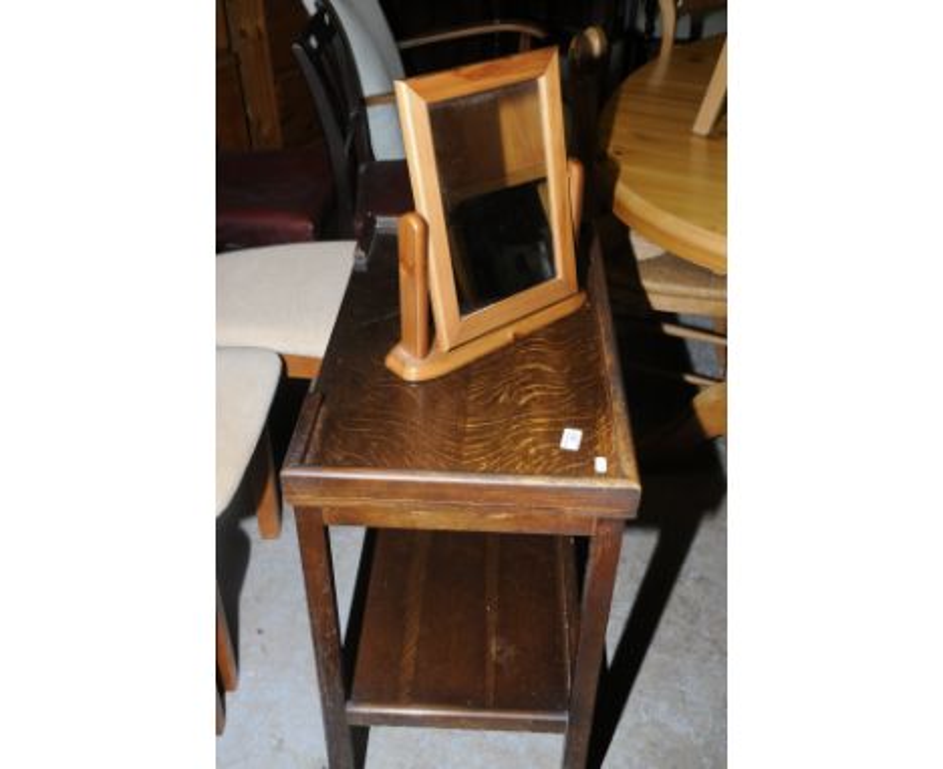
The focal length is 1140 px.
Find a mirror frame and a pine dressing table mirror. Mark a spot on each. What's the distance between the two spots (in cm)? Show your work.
Mirror frame: at (432, 190), depth: about 160.6 cm
Pine dressing table mirror: at (486, 210), depth: about 171.4 cm
Difference in the image plane: about 7.9 cm
Depth difference = 171.4 - 160.6 = 10.8 cm
Straight-line distance = sqrt(difference in the image plane^2 + depth difference^2) = sqrt(7.9^2 + 10.8^2) = 13.4 cm
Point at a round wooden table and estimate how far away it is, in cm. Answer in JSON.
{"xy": [671, 156], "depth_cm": 232.0}
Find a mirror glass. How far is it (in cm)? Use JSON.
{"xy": [494, 194], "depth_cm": 171.0}
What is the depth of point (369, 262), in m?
2.01
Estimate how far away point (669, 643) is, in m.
2.35
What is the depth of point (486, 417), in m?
1.66
